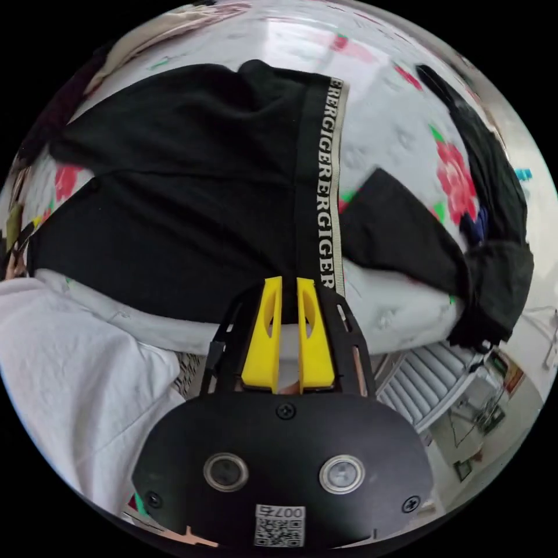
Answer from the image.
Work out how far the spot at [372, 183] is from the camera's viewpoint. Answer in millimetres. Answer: 185
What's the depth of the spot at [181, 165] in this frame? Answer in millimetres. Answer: 150
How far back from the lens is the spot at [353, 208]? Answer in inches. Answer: 7.5
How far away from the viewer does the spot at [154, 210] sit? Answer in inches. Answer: 6.4
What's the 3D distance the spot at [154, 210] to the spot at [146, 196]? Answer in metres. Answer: 0.025
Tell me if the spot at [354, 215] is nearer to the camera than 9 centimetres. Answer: Nope.
